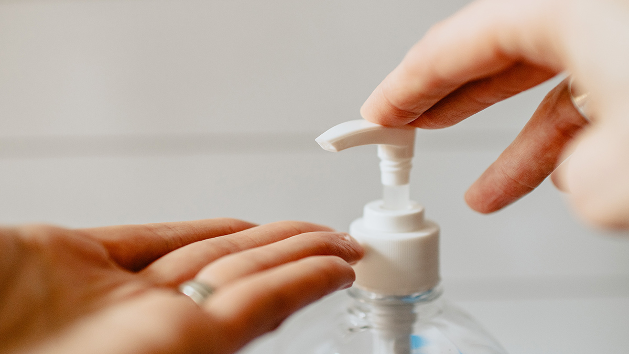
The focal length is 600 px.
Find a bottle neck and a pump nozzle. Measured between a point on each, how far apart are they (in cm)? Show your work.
Bottle neck: at (394, 317), depth ≈ 20.9 cm
Pump nozzle: at (387, 154), depth ≈ 19.3 cm
Offset across the image ≈ 5.6 cm
Depth offset = 20.9 - 19.3 = 1.6 cm
Straight-line distance = sqrt(offset across the image^2 + depth offset^2) = sqrt(5.6^2 + 1.6^2) = 5.8 cm
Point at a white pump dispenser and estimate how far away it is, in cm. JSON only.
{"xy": [390, 215], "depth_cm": 19.6}
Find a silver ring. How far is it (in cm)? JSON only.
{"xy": [578, 99], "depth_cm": 18.4}
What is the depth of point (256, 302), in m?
0.143
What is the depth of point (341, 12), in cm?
27.9
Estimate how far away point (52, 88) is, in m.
0.296
